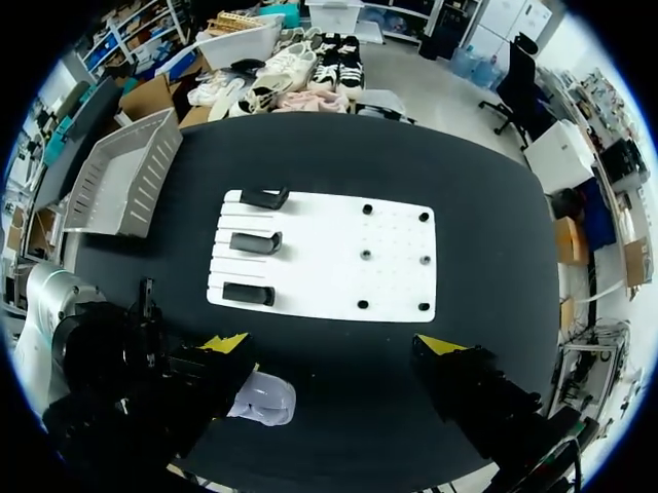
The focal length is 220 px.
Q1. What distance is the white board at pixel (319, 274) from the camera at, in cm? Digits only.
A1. 26.0

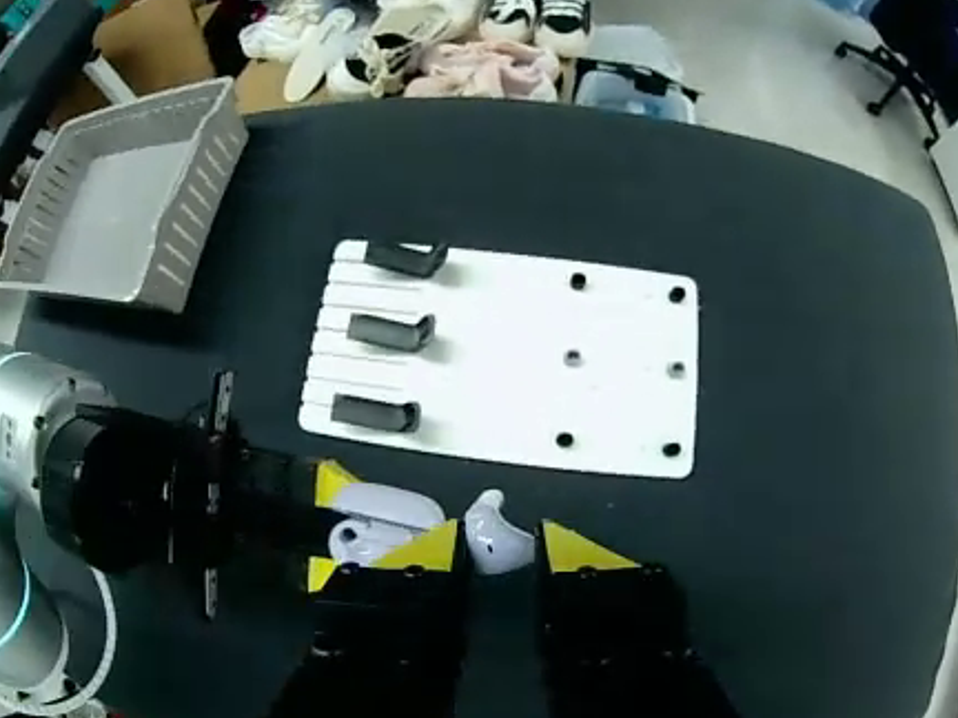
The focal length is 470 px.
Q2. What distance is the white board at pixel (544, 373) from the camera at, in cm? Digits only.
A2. 34.1

